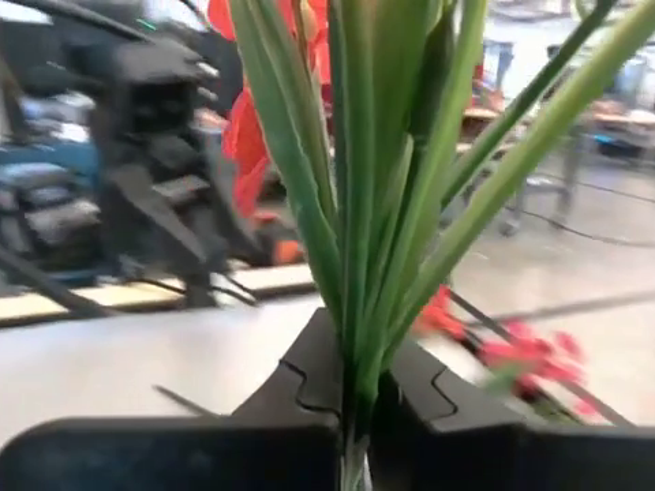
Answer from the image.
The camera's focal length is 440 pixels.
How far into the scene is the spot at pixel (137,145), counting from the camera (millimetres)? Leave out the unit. 271
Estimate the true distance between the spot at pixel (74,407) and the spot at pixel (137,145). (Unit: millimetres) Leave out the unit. 389
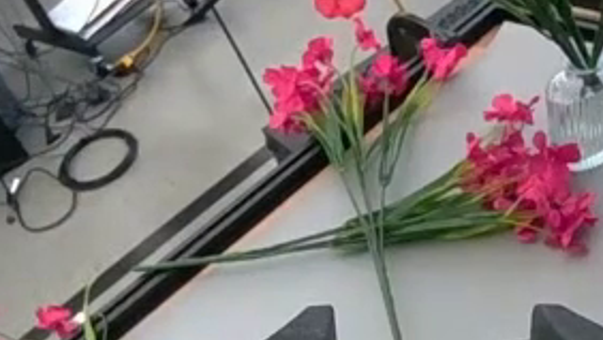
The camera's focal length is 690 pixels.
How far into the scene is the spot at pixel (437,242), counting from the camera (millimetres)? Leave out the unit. 501
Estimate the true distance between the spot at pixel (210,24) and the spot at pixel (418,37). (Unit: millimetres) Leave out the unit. 2381
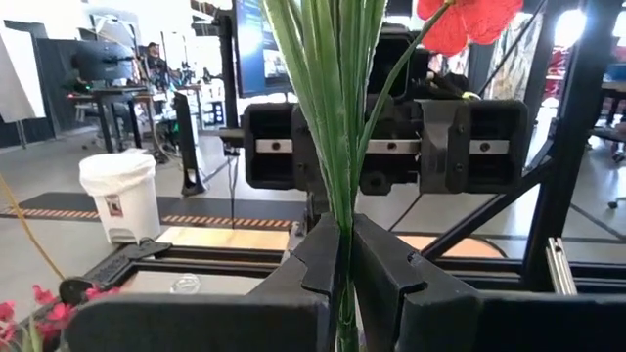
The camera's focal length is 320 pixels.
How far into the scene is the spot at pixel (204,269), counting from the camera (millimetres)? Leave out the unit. 581
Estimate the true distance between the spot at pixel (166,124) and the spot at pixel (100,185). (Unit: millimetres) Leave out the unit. 2044
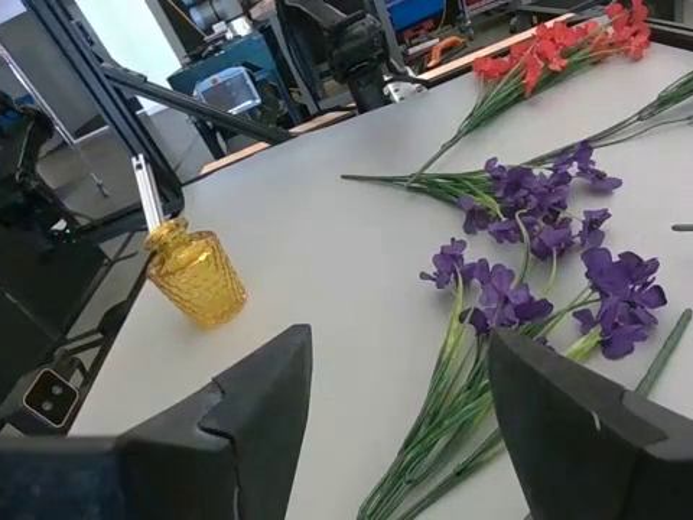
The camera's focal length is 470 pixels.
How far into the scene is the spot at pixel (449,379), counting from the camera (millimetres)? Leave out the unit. 287
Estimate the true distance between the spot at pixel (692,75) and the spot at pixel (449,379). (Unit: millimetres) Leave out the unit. 393
